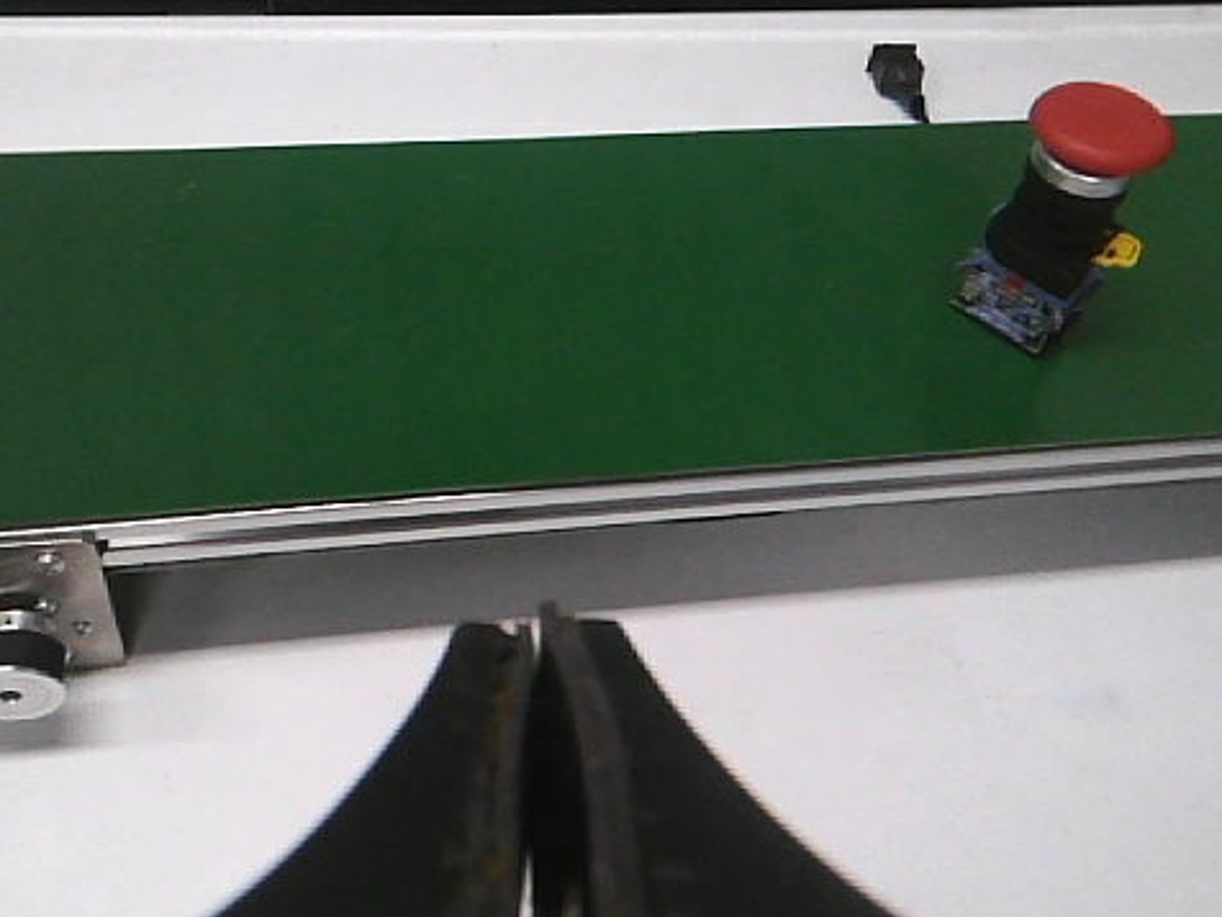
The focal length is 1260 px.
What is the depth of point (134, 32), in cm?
57.1
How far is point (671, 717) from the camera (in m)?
0.098
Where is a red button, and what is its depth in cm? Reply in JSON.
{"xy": [1094, 127], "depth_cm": 35.2}
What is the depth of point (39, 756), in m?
0.359
